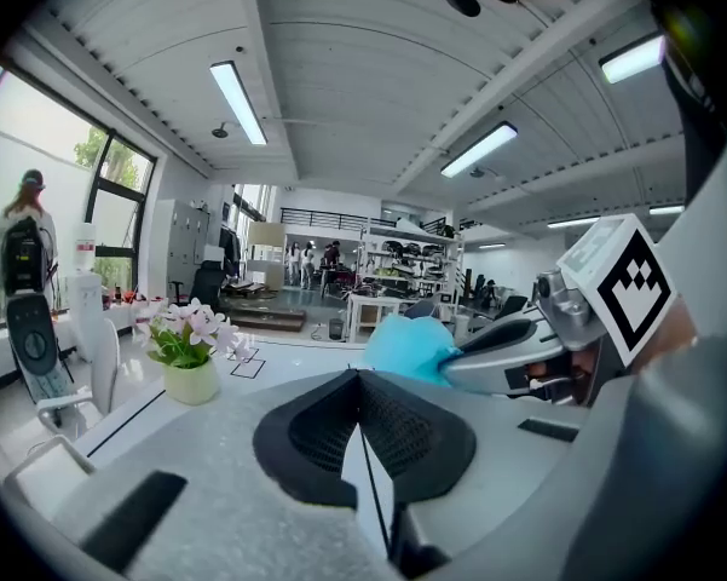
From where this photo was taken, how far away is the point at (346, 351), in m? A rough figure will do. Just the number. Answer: 0.7
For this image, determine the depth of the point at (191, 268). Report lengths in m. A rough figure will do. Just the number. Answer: 2.3
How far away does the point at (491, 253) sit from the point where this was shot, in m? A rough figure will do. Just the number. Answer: 5.3
